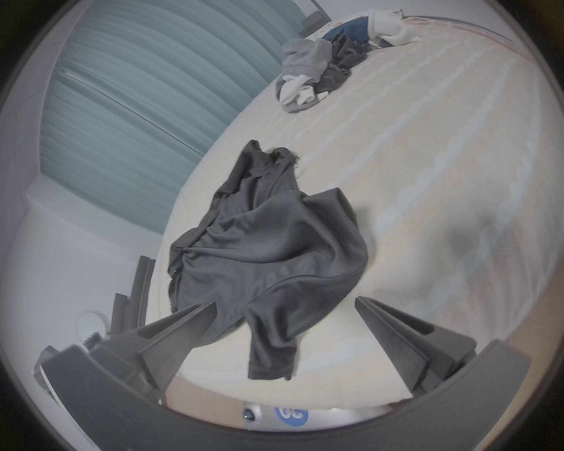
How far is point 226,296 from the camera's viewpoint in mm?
218

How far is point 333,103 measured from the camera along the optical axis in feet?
0.789

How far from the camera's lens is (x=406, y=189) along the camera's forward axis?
114 millimetres

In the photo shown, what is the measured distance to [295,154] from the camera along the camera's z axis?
0.809 ft

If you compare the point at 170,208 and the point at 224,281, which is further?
the point at 170,208

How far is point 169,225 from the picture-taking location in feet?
3.109

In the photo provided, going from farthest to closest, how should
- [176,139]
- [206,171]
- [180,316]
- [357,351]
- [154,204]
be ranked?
[154,204]
[176,139]
[206,171]
[357,351]
[180,316]

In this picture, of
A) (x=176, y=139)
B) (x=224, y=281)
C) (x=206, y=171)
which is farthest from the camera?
(x=176, y=139)

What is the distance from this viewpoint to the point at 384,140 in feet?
0.475

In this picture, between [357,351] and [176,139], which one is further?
[176,139]

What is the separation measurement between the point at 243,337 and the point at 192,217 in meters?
0.502

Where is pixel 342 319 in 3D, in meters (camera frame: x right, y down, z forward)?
(0.052, 0.079, 0.111)

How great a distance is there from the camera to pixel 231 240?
0.855 ft

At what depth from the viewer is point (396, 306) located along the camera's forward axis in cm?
8.9

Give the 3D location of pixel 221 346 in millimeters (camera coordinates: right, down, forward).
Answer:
(-91, 184, 184)

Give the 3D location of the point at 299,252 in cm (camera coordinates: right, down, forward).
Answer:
(2.0, 2.9, 15.9)

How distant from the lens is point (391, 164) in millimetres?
131

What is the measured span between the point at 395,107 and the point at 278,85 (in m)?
0.356

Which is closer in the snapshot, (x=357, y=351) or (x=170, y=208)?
(x=357, y=351)

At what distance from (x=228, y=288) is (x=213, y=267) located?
0.233 feet

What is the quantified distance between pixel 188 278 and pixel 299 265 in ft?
1.087

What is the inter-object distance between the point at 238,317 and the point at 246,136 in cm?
55.7

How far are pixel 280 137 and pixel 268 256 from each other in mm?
268
